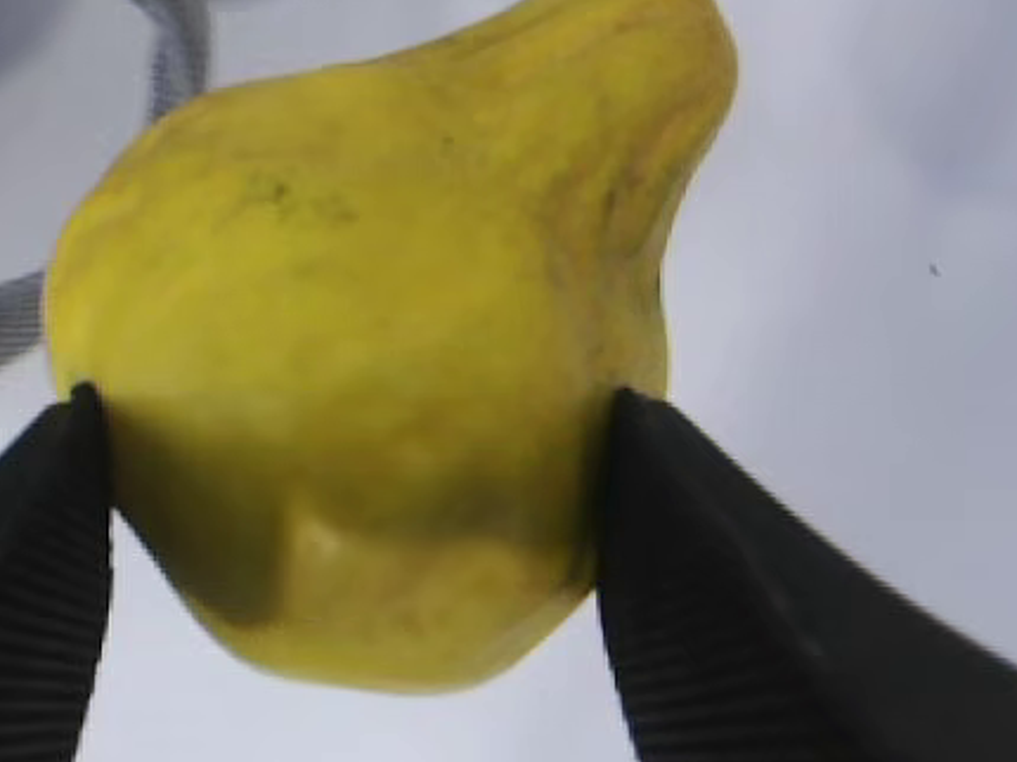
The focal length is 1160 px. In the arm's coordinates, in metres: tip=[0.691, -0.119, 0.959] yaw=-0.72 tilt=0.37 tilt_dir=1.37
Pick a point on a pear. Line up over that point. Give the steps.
Pear: pixel (381, 325)
Spot straight below the gripper: (353, 477)
Error right in the image ≈ 0.005 m
Error up in the image ≈ 0.017 m
Image right, in the arm's axes = (cos(yaw), sin(yaw)) = (cos(-0.72), sin(-0.72)) = (0.752, -0.659)
Image up, in the arm's axes = (-sin(yaw), cos(yaw)) = (0.659, 0.752)
Move = error right * image right + error up * image up = 0.005 * (0.752, -0.659) + 0.017 * (0.659, 0.752) = (0.015, 0.009) m
Target = tip + move = (0.691, -0.119) + (0.015, 0.009) = (0.706, -0.110) m
Length of the move = sqrt(0.015^2 + 0.009^2) = 0.017 m
Lined up before moving (within 0.02 m)? 0.017 < 0.02, so yes
